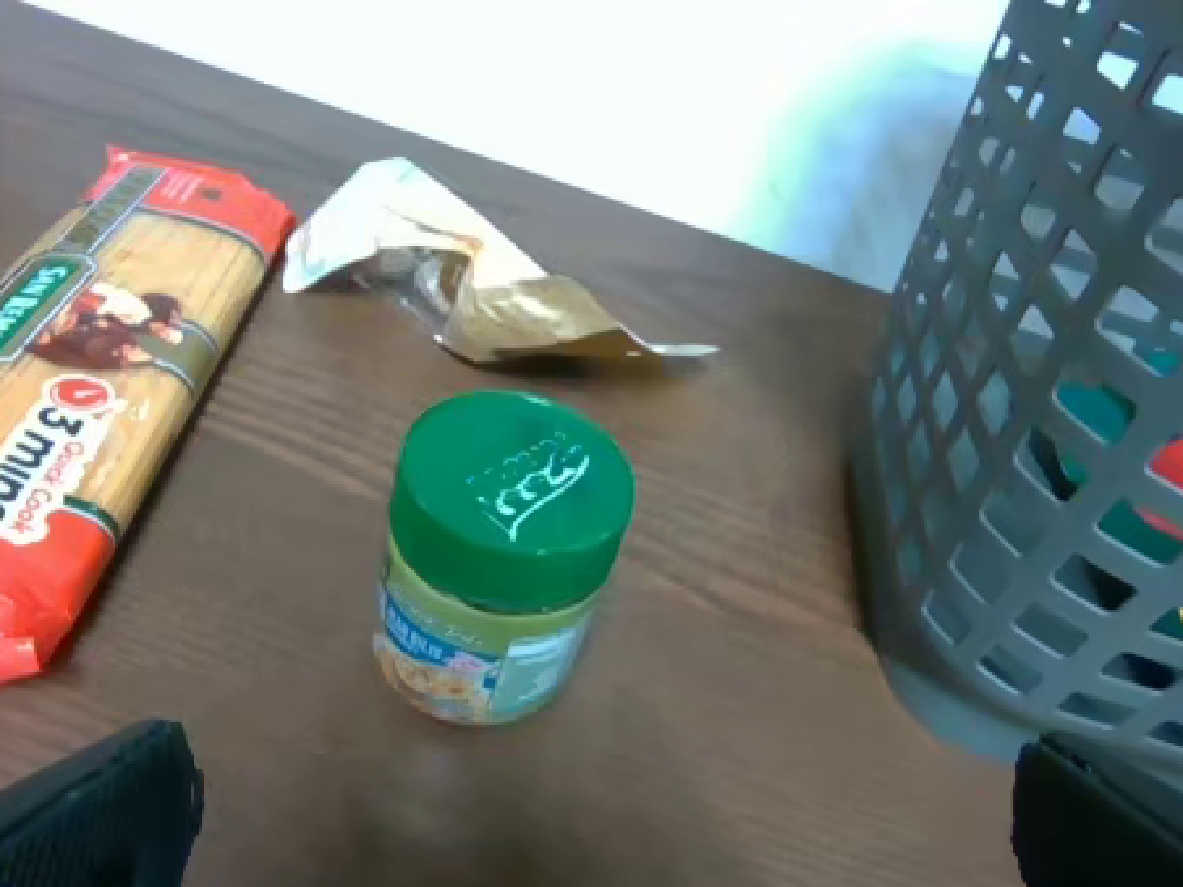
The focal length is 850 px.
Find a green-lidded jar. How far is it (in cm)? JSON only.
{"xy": [514, 480], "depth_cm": 22.7}
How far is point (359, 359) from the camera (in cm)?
39.0
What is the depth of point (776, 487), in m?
0.400
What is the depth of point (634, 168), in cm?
59.5
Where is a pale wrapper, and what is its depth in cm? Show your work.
Location: (393, 231)
Opposite edges: (314, 213), (690, 358)
Apparent size = √((690 - 314)² + (358 - 213)²) = 403 px
True size ≈ 20.0 cm
Distance = focal length · true size / apparent size = 850 · 20.0 / 403 = 42.2 cm
